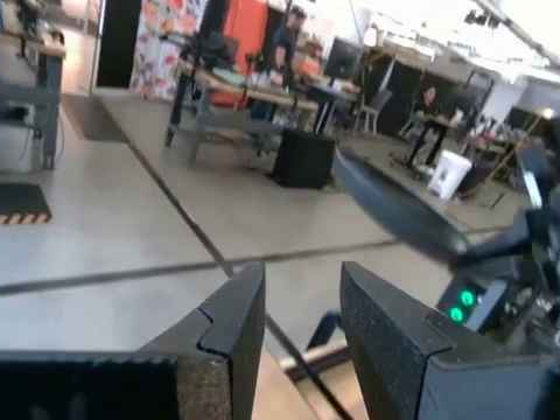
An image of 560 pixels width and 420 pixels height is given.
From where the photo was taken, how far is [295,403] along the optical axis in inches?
12.93

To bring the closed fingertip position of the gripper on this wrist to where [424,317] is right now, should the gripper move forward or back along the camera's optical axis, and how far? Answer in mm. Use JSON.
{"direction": "back", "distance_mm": 38}

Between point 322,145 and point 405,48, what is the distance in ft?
8.143

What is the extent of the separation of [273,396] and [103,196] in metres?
2.691

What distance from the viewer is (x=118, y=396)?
1.35 inches

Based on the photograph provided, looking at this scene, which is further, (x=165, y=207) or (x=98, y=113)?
(x=98, y=113)

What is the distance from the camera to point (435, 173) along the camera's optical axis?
5847 millimetres

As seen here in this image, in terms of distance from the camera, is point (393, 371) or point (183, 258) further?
point (183, 258)

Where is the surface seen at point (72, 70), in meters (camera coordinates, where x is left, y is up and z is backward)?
(2.747, 1.848, -4.932)

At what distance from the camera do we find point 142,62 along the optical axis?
17.040 ft

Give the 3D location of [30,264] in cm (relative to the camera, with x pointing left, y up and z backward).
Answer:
(125.5, -27.3, -186.1)

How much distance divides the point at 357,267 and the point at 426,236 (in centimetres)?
28.0

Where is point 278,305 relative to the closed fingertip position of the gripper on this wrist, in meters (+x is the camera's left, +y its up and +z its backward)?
(0.020, -0.539, -2.109)

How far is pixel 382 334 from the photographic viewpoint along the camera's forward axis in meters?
0.076

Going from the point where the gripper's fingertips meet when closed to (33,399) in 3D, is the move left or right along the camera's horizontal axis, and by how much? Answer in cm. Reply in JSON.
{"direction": "left", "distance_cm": 3.1}

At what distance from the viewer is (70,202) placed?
248.4cm

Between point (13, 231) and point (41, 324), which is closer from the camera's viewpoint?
point (41, 324)

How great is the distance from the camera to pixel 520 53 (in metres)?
5.006

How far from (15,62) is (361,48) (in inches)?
146.35

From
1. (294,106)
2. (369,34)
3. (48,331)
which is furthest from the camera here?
(369,34)

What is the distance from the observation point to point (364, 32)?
506.3 cm

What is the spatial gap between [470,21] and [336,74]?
1.965m

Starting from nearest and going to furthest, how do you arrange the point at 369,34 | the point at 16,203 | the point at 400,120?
1. the point at 16,203
2. the point at 369,34
3. the point at 400,120

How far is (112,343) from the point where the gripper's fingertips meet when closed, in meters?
1.747

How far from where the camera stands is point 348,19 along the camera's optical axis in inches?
189.12

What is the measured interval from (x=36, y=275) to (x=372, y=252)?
8.210 ft

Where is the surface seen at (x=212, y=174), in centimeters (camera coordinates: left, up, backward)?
(66.7, 35.2, -374.1)
